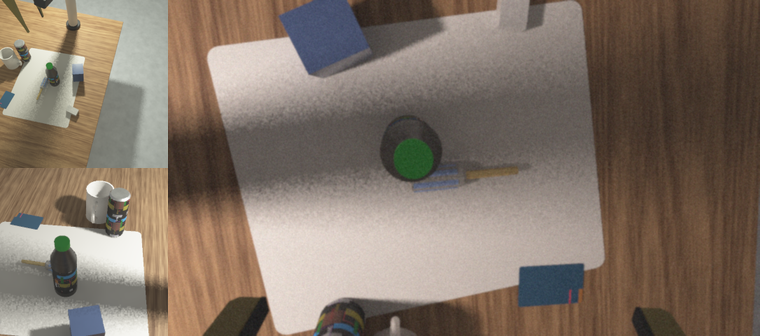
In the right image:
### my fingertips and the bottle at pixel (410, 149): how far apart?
The Euclidean distance from the gripper fingertips to the bottle at pixel (410, 149) is 0.239 meters.

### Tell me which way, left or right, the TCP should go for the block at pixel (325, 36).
For alignment with the block at pixel (325, 36), the direction of travel is left.

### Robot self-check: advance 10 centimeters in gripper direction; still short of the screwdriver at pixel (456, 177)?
yep

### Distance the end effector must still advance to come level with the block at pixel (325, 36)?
In the gripper's forward direction, the gap from the tips to the block at pixel (325, 36) measures 0.324 meters.

